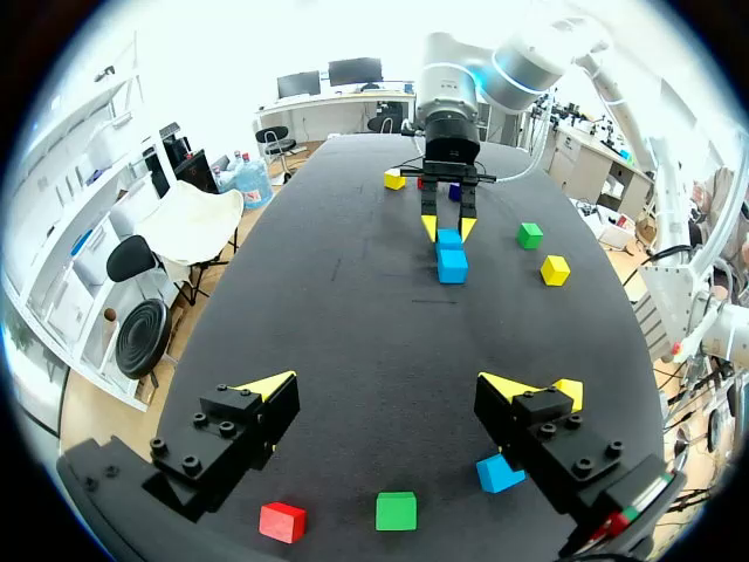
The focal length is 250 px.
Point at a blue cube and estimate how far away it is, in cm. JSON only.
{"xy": [451, 260], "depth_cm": 28.7}
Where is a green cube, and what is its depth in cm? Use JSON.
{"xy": [529, 234], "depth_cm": 32.3}
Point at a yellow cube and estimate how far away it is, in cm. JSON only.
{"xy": [555, 269], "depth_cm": 27.5}
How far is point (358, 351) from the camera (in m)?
0.247
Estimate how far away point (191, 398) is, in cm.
19.8
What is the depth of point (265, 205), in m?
1.829
